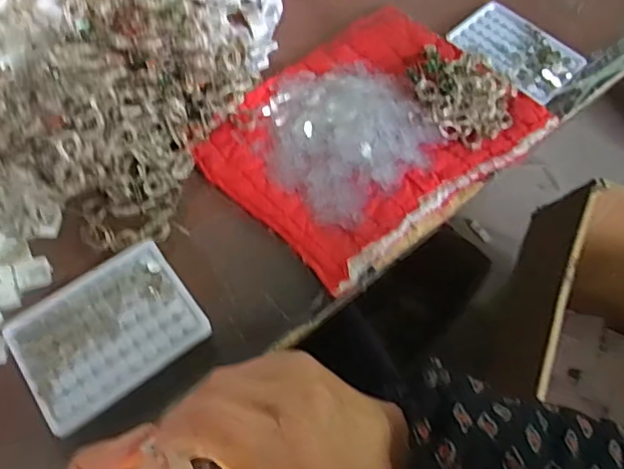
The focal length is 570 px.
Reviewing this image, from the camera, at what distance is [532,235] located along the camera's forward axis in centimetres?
94.1

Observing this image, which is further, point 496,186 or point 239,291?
point 496,186

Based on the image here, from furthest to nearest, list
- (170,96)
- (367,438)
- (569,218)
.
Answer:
(569,218), (170,96), (367,438)

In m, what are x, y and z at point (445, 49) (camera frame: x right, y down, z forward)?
(0.148, -0.206, 0.621)

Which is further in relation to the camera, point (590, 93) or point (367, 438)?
point (590, 93)

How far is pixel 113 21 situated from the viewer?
20.10 inches

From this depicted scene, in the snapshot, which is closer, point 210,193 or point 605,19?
point 210,193

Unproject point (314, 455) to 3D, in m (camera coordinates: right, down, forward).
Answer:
(0.001, 0.103, 0.287)

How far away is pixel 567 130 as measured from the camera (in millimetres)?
1463

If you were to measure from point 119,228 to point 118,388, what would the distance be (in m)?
0.14

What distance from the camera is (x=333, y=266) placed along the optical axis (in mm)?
502

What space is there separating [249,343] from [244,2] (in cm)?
38.4

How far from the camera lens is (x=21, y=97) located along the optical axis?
1.485 feet

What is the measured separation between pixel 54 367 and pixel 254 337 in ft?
0.49

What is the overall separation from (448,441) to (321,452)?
7.3 centimetres

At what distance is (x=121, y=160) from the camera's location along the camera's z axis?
0.50m

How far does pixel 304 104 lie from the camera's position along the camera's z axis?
568mm

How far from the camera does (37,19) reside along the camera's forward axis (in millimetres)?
526

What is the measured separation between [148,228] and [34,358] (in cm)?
13.3

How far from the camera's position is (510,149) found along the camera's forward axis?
0.57 meters

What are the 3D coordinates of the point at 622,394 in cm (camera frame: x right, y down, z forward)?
(54.0, 27.2, 106.7)

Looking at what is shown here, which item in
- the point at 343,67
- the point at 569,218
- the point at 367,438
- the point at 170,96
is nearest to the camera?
the point at 367,438

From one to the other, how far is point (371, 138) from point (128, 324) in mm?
275
